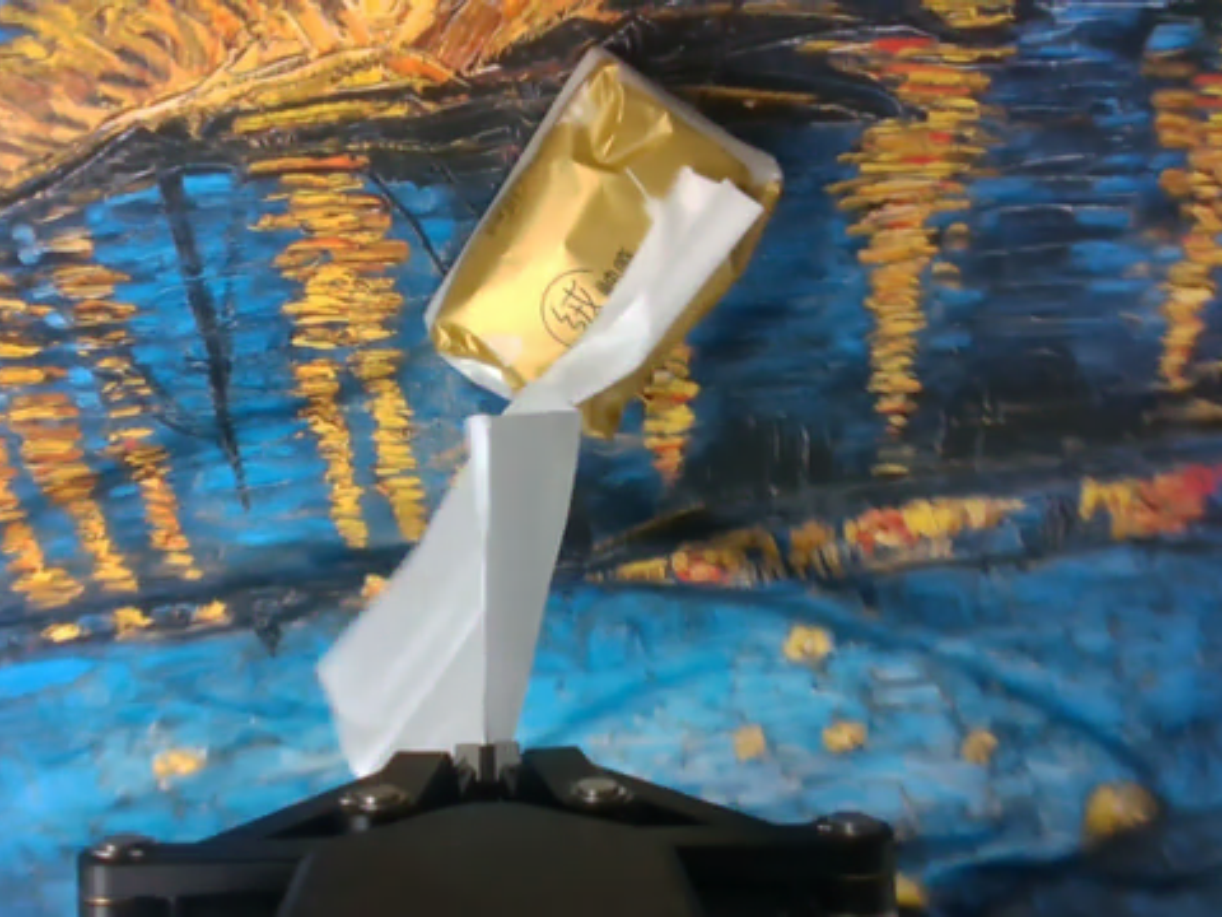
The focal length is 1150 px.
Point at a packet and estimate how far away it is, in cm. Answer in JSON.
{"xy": [543, 263], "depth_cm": 44.5}
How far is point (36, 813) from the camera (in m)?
0.629
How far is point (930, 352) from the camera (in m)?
0.545
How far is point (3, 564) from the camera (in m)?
0.552
